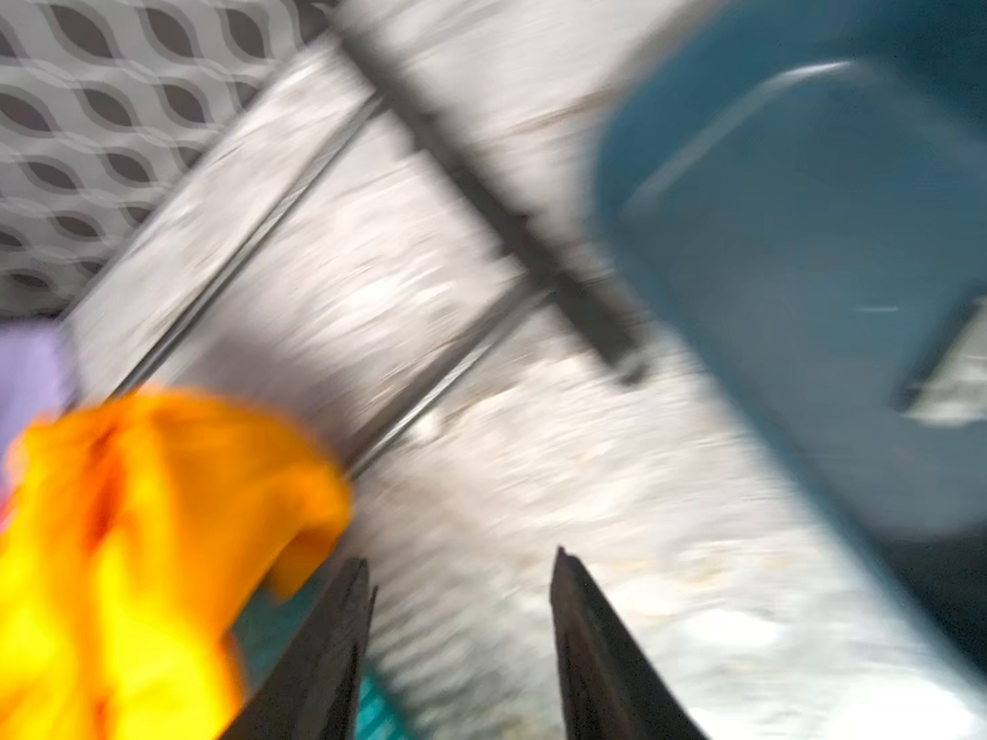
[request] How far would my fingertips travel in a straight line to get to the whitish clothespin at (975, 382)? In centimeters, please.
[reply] My estimate: 22.8 centimeters.
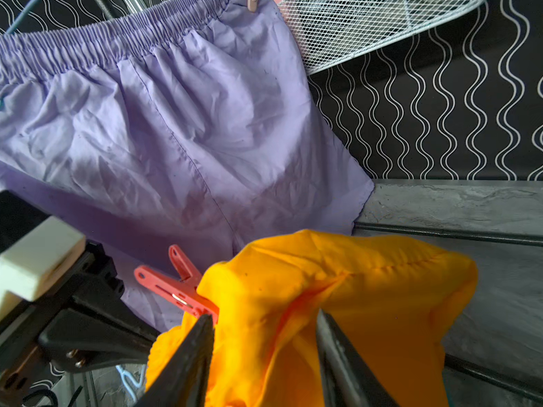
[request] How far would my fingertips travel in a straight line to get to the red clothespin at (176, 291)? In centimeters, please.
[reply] My estimate: 7.3 centimeters.
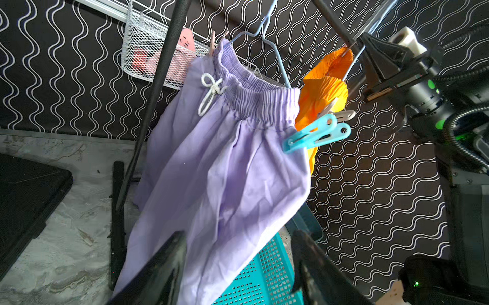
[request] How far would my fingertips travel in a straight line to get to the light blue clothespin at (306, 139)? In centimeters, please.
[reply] My estimate: 14.0 centimeters.
